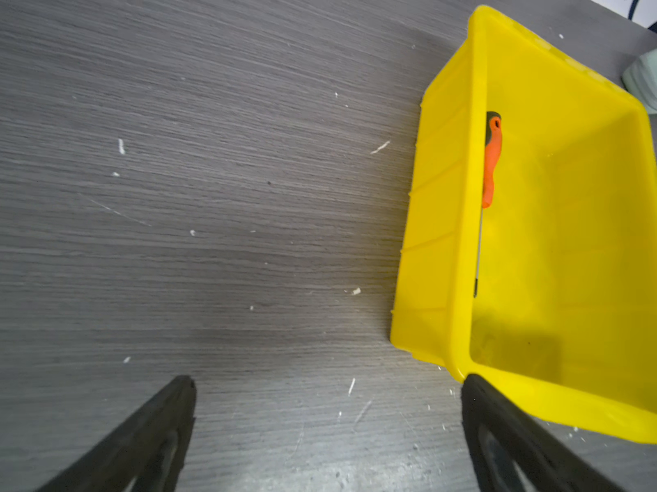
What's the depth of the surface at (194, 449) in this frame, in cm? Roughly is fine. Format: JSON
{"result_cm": 15}

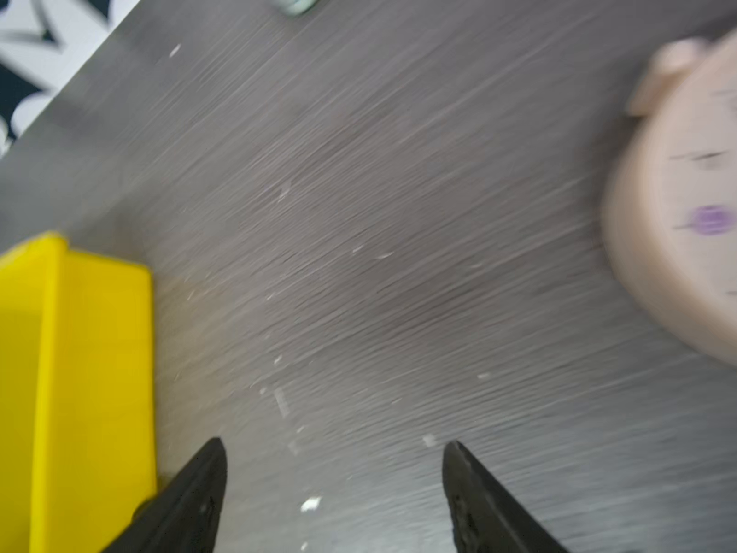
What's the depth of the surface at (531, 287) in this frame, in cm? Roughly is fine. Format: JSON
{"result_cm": 16}

